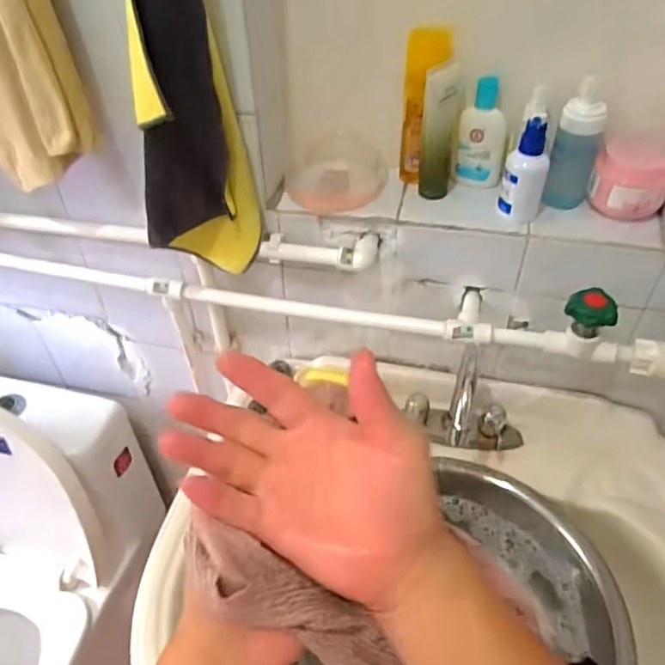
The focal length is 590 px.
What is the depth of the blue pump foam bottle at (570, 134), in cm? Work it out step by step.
Edge pixels: (595, 77), (557, 209)
Real size ≈ 15.4 cm
Apparent size = sqrt((595 - 557)^2 + (209 - 77)^2) = 137 px
Distance = focal length * real size / apparent size = 590 * 15.4 / 137 = 66.3 cm
